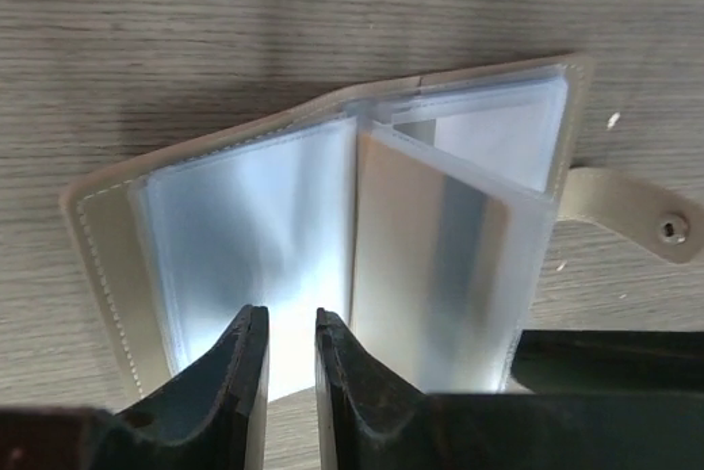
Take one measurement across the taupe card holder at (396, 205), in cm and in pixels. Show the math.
Actual span ~ 17.8 cm
Opposite edges: (111, 341), (618, 173)
Span in pixels = sqrt((618 - 111)**2 + (341 - 173)**2) = 534 px
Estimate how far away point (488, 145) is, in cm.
16.3
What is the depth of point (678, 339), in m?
0.107
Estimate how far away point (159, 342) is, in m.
0.153
